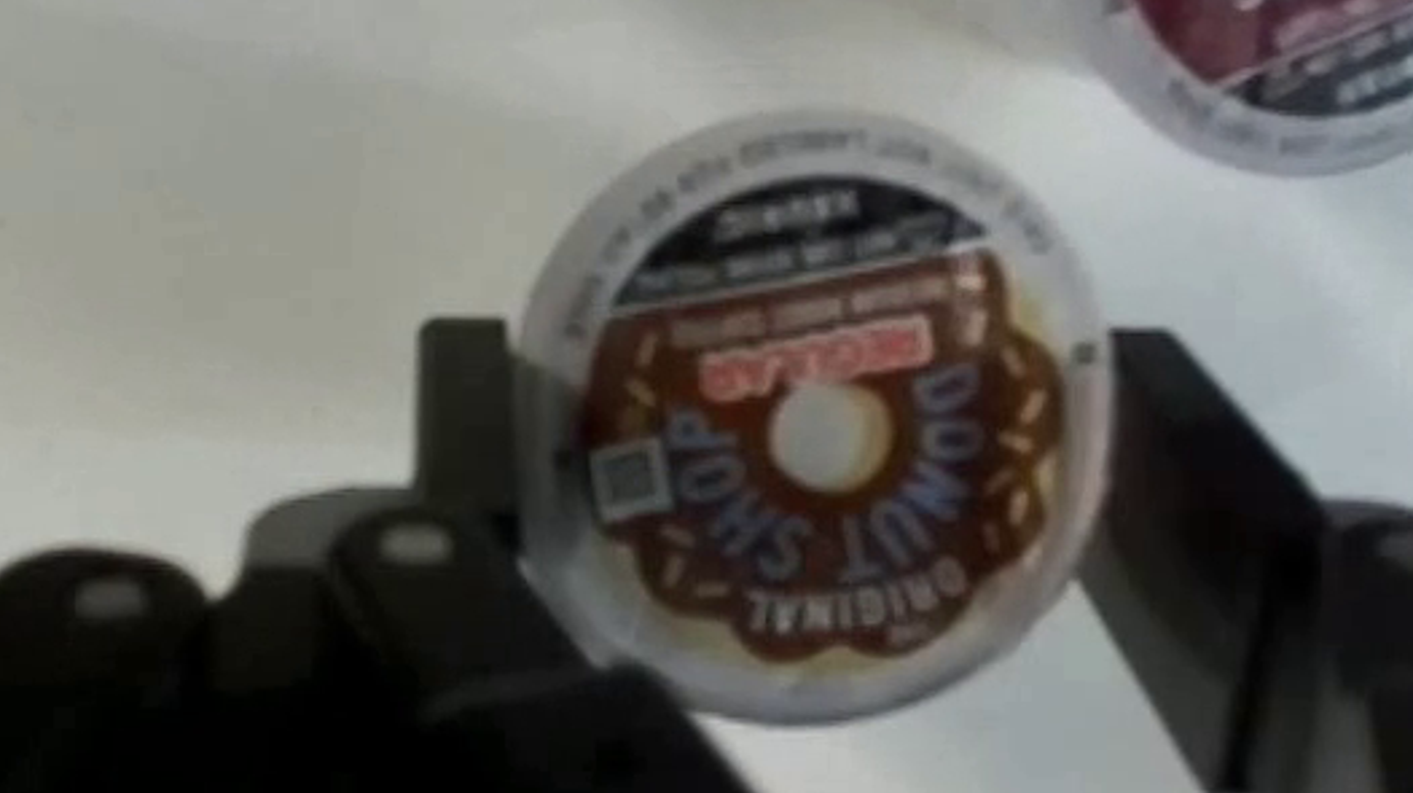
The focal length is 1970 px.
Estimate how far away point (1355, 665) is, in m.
0.109
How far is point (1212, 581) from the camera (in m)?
0.138
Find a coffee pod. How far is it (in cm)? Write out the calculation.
Pixel: (807, 337)
Opposite edges: (813, 114), (813, 721)
Size in pixels = 721 - 114 = 607 px
True size: about 4.9 cm
Distance = focal length * true size / size in pixels = 1970 * 4.9 / 607 = 15.9 cm
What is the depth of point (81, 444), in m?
0.208
